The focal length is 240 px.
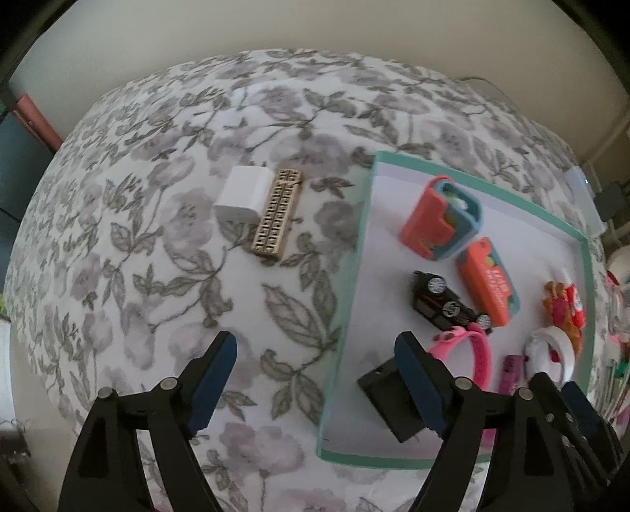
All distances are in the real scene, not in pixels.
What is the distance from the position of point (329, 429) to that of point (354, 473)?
0.05 m

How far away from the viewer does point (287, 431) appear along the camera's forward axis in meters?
0.15

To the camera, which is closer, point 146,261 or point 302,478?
point 302,478

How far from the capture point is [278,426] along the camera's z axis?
0.15 metres

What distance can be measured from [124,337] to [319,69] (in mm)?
421

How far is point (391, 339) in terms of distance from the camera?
16.4 cm

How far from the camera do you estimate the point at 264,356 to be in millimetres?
168

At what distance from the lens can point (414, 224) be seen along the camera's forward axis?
0.503 ft

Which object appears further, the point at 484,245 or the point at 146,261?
the point at 146,261

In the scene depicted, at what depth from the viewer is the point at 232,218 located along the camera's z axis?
0.20m

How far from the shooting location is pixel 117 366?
0.545 ft

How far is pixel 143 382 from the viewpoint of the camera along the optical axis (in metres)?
0.16

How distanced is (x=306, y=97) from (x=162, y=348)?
315 millimetres

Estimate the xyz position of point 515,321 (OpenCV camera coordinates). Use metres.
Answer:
(0.181, 0.046, 0.158)

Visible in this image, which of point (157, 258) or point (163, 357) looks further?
point (157, 258)

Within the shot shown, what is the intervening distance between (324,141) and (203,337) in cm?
20.7

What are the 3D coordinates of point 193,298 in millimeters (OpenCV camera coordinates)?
(-100, 23, 183)
